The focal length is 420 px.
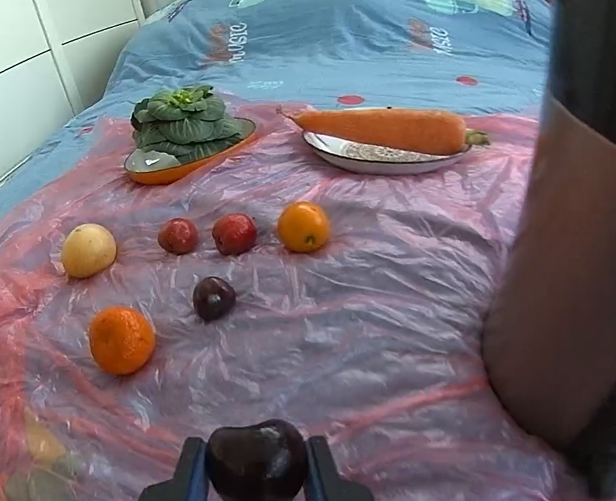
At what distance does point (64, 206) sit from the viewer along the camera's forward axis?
17.67 inches

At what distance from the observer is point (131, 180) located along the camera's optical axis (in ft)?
1.584

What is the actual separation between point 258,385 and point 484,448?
0.128 metres

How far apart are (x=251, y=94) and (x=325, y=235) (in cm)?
47.5

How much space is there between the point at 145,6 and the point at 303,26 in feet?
3.678

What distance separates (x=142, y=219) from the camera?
0.391 meters

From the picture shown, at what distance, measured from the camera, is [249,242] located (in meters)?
0.331

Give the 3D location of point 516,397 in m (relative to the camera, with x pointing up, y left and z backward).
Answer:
(-0.071, -0.115, -0.195)

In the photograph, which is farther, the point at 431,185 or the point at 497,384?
the point at 431,185

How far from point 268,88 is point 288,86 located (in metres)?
0.036

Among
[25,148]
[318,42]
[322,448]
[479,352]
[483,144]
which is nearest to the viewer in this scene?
[322,448]

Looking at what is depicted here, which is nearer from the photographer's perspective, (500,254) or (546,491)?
(546,491)

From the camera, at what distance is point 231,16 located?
108.0cm

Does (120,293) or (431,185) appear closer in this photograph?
(120,293)

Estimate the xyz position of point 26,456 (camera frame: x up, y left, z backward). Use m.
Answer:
(-0.122, 0.176, -0.194)

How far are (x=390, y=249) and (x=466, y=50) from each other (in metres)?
0.901

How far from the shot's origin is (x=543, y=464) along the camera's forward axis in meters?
0.167

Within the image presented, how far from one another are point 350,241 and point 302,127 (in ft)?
0.693

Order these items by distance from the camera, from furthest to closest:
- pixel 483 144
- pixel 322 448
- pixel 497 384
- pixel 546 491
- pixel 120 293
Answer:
pixel 483 144 > pixel 120 293 > pixel 497 384 > pixel 546 491 > pixel 322 448

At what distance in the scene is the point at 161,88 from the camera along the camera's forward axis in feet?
3.031

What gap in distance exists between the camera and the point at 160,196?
1.374ft

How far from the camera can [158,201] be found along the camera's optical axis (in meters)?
0.404

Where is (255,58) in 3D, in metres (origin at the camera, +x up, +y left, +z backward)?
(0.503, 0.118, -1.004)
